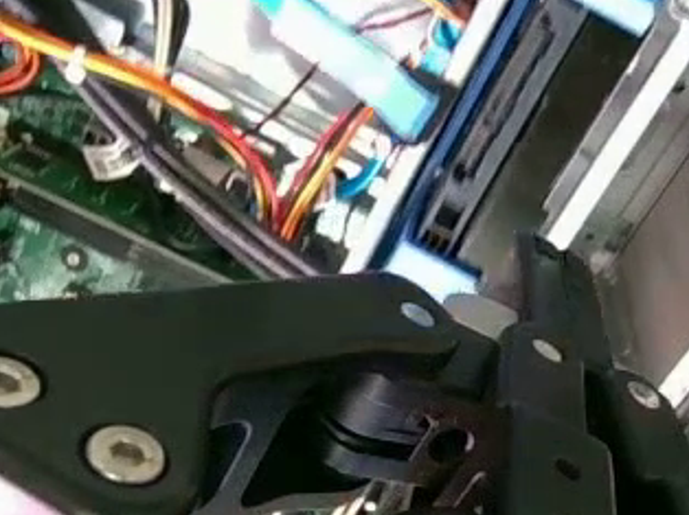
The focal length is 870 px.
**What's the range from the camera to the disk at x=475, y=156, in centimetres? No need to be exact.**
20

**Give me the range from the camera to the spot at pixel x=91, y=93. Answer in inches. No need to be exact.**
11

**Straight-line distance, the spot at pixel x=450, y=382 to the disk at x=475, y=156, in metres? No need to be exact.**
0.09

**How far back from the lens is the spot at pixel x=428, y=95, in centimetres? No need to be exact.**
15

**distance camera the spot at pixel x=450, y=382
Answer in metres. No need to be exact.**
0.12

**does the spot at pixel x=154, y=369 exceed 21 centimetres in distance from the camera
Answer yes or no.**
no

